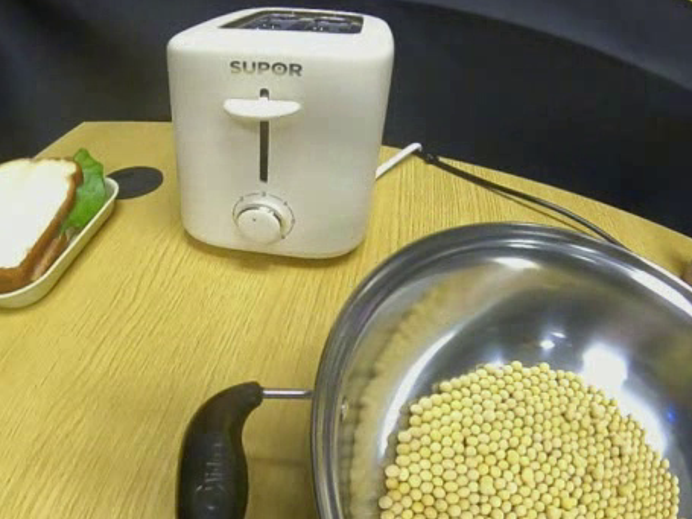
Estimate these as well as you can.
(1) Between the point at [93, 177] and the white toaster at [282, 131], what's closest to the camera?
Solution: Should be the white toaster at [282, 131].
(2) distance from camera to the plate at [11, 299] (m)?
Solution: 0.234 m, roughly.
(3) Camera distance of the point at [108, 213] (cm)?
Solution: It's roughly 31.4 cm from the lens.
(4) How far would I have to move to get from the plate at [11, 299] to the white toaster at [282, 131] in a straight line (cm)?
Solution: I get 18.5 cm.
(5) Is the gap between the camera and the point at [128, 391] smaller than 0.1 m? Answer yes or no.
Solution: no
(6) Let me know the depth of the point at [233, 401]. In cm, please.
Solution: Estimated at 13.4 cm.
